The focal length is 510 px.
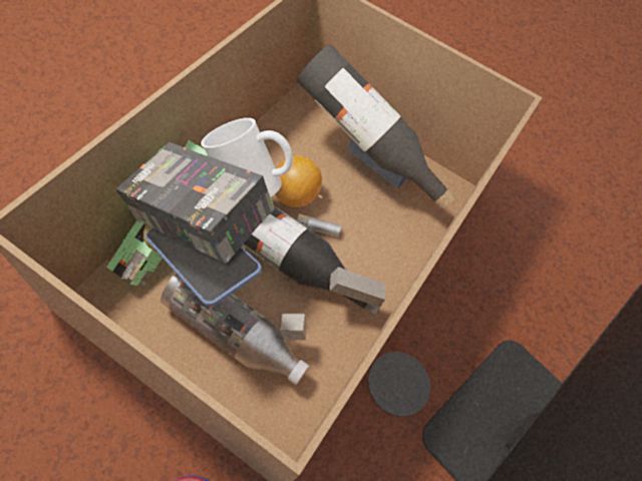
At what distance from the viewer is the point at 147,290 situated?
73.7 cm

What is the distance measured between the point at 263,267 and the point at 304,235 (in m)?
0.094

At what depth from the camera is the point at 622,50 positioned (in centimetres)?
117.6

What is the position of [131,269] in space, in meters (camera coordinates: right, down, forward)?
(-0.260, 0.039, 0.703)

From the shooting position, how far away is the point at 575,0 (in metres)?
1.249

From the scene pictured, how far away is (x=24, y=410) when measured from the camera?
0.641 meters

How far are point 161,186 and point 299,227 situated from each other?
21.5cm

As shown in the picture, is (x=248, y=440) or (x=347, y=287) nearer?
(x=248, y=440)

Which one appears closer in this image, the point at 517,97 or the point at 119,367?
the point at 119,367

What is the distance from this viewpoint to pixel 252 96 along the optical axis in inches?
33.48

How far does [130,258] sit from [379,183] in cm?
42.6

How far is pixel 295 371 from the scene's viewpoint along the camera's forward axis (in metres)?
0.661

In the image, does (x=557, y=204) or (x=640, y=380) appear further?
(x=557, y=204)

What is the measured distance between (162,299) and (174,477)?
223 mm

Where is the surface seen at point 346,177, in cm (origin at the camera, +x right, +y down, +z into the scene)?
(4.4, -10.9, 88.5)

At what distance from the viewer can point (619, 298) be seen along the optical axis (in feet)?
2.767

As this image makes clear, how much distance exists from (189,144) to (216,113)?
0.085 meters

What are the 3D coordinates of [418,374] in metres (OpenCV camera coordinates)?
(0.140, 0.191, 0.729)

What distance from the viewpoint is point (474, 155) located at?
2.844 ft

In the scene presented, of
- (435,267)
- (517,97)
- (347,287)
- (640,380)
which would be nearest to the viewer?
(640,380)

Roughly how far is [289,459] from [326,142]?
1.954ft

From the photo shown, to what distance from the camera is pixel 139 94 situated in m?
0.917

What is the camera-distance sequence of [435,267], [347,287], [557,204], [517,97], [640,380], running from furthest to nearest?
[557,204]
[435,267]
[517,97]
[347,287]
[640,380]
